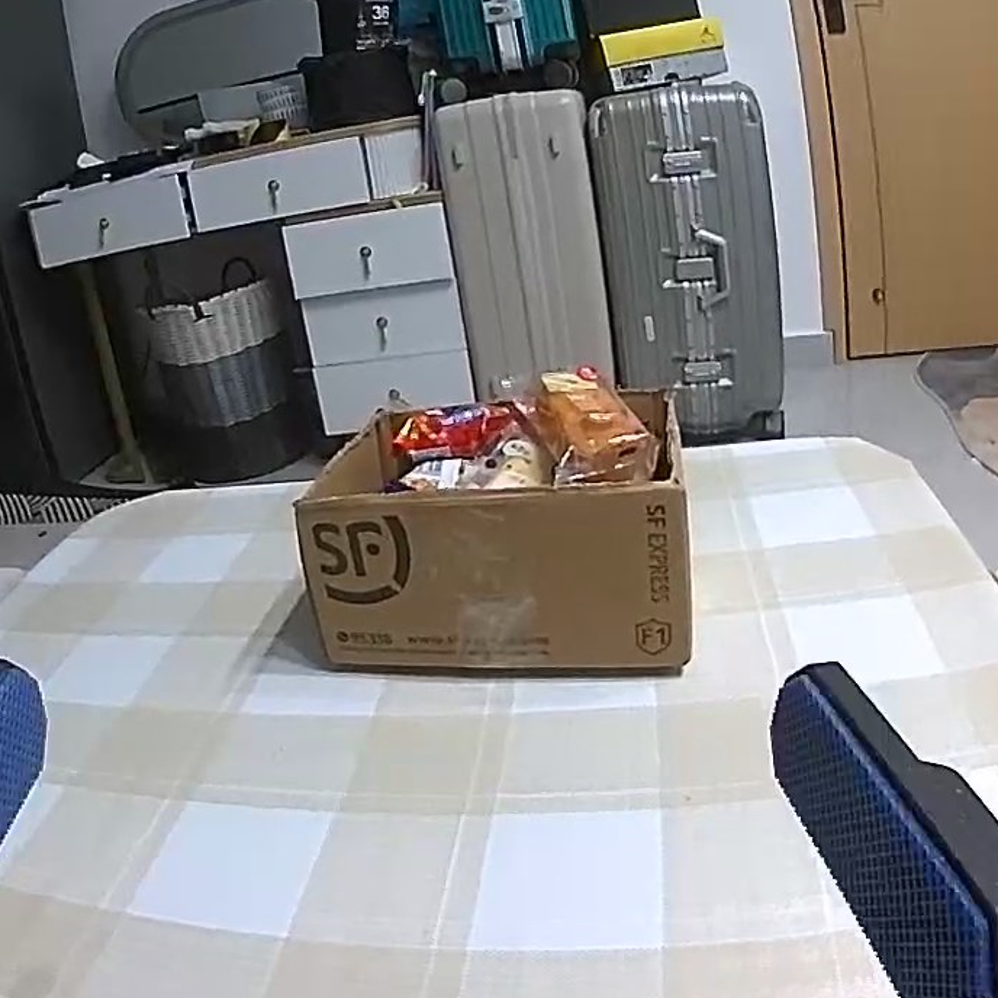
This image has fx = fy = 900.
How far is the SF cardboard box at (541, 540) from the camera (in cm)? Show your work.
Physical size ≈ 22.5 cm
Edge pixels: (301, 557), (686, 530)
Apparent size = sqrt((686 - 301)^2 + (557 - 530)^2) = 386 px
Distance from the camera = focal length * physical size / apparent size = 900 * 22.5 / 386 = 52.5 cm
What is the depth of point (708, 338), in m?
2.05
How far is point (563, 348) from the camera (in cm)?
215.2
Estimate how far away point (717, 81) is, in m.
1.91
